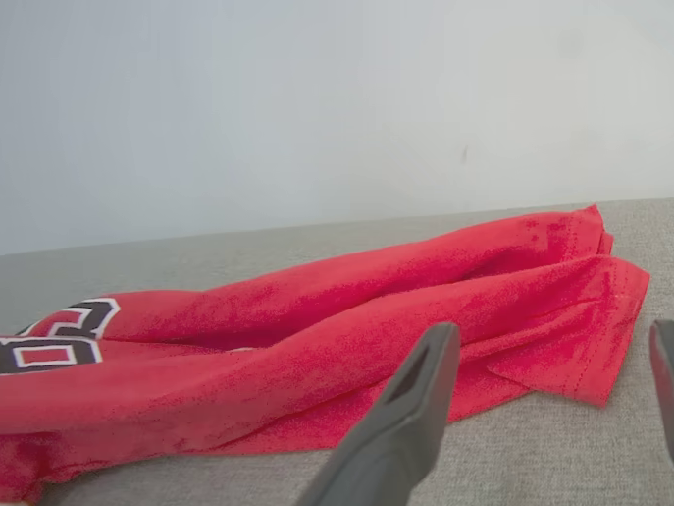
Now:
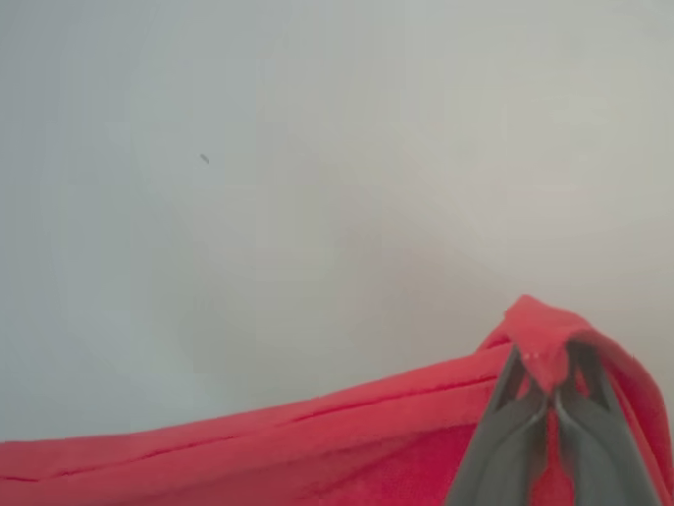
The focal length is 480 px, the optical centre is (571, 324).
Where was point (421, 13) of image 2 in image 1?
out of view
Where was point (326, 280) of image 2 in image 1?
[253, 13]
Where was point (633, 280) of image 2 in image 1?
[501, 20]
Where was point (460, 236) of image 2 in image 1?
out of view
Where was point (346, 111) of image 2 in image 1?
out of view
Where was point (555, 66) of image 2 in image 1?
out of view
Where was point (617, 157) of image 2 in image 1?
out of view
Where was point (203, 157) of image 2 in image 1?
out of view
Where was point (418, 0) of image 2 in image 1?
out of view
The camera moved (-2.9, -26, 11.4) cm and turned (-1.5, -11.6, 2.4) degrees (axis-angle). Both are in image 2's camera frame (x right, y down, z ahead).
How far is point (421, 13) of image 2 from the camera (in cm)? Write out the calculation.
In image 1: out of view, so can't triangulate
Depth by eye: about 24.5 cm
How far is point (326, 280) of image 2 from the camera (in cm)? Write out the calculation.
In image 1: (253, 13)
Lens distortion: too large to triangulate
Depth by eye: about 36.8 cm
